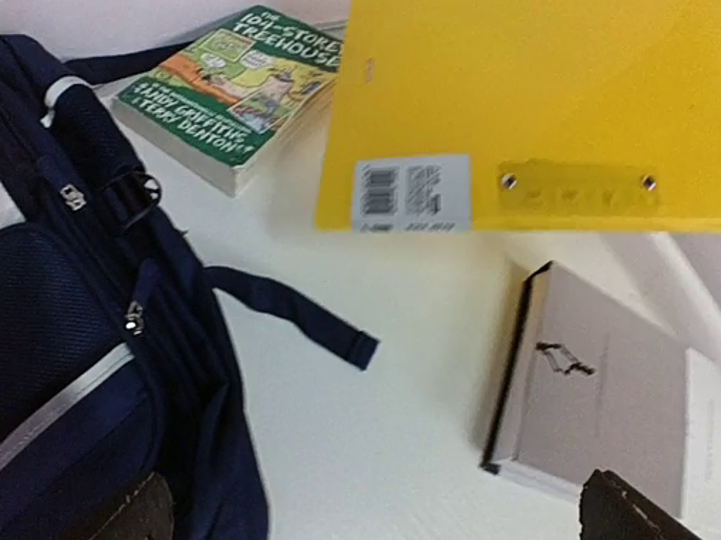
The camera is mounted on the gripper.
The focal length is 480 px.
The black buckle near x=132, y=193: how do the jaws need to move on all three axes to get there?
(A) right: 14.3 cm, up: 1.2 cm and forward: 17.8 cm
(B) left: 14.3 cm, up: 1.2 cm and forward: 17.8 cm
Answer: B
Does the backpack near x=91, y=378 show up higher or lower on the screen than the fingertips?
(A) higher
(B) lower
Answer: A
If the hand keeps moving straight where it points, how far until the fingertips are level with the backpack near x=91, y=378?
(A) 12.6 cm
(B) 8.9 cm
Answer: B
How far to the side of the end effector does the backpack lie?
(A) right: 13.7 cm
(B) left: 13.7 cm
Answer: B
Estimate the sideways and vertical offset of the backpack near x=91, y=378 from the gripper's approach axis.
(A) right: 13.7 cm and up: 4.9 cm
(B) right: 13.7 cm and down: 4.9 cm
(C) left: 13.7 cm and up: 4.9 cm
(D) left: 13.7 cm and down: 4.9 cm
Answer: D
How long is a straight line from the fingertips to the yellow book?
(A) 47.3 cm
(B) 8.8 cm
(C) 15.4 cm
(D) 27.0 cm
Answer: D
